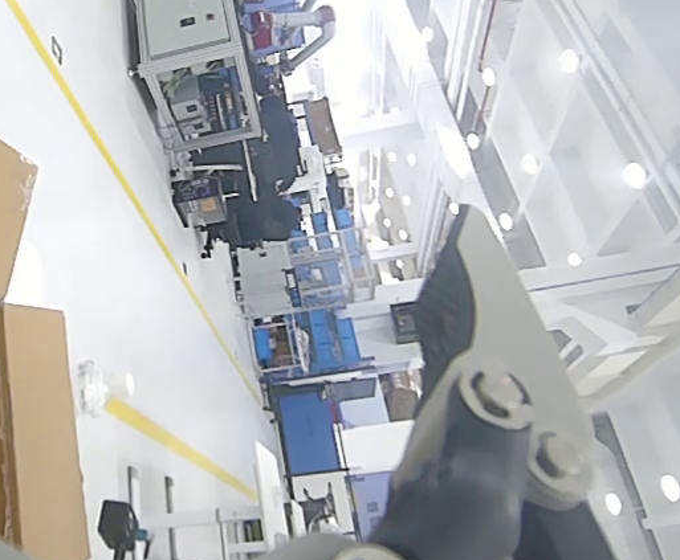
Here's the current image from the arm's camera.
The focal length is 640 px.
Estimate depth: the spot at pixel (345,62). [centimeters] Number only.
734.9

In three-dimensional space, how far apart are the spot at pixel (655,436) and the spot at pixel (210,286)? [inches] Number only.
220.3

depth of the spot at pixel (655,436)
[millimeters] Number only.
8495

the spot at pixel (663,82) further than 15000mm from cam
no

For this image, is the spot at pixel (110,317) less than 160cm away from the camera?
no

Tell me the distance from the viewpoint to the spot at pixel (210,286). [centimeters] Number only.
568.2

